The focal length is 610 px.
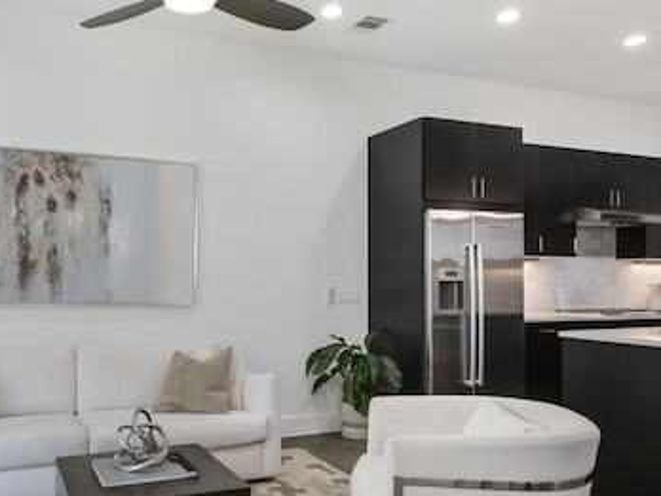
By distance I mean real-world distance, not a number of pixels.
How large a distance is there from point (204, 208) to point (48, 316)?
141 cm

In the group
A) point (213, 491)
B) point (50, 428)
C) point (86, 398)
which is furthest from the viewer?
point (86, 398)

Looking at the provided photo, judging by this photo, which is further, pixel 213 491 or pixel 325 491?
pixel 325 491

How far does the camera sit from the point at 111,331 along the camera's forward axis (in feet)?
14.0

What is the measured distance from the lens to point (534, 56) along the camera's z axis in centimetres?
553

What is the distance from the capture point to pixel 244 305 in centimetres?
478

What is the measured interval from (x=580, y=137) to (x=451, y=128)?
7.52ft

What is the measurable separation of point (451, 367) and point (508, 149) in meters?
1.82

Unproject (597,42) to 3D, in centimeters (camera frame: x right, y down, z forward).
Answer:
(201, -157, 526)

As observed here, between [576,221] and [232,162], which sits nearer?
[232,162]

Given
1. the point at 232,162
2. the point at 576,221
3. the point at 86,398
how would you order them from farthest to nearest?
1. the point at 576,221
2. the point at 232,162
3. the point at 86,398

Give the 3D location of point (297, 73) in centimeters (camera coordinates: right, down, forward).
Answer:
(-30, -142, 517)

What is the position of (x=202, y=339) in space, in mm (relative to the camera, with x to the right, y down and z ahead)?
(-994, 705, 4599)

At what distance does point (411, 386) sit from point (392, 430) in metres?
2.16

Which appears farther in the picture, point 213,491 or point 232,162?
point 232,162

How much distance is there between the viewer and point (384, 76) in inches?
220

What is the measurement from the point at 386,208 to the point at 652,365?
228 cm

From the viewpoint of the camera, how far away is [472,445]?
210 cm

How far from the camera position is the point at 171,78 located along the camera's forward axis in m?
4.63

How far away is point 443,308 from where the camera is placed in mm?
4869

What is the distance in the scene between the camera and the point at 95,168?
4.25 meters

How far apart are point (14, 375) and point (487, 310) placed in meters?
3.48

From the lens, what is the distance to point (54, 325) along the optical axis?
4.07 metres
